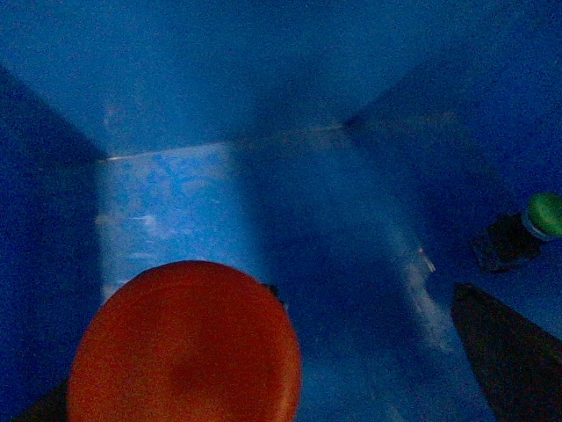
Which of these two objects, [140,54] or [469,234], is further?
[469,234]

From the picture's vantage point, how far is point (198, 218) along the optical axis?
11.78 inches

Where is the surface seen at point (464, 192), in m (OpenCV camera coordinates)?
(0.177, -0.026, 0.358)

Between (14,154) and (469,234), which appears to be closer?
(14,154)

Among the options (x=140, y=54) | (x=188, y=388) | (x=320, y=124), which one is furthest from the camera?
(x=320, y=124)

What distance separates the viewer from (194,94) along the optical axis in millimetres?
291

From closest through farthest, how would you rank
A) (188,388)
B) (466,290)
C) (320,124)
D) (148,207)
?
(188,388)
(466,290)
(148,207)
(320,124)

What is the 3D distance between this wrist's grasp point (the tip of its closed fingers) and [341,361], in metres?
0.18

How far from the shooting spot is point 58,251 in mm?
265

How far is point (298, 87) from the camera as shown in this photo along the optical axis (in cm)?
31.6

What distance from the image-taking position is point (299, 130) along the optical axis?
363mm

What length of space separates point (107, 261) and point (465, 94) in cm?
38.7

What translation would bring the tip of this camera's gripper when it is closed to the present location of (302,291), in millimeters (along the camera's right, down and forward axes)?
(2, 35, 181)

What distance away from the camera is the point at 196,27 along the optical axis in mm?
244

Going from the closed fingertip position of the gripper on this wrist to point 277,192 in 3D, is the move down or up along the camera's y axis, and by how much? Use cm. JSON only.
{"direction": "up", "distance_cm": 4.6}

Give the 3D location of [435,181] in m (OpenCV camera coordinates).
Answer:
(0.148, -0.038, 0.360)

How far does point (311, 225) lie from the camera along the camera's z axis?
313 mm

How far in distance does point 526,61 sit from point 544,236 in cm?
17.1

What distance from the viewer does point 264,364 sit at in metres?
0.07

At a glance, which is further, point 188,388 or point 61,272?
point 61,272

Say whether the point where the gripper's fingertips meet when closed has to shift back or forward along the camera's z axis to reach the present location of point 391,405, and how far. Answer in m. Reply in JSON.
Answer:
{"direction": "forward", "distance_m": 0.147}

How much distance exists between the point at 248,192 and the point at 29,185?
6.78 inches

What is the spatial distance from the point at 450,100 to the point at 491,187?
0.11m

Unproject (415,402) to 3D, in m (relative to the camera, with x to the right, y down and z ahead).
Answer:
(0.090, 0.130, 0.251)

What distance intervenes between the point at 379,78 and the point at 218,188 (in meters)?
0.18

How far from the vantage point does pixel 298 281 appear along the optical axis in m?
0.28

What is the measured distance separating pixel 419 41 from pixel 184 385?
338 millimetres
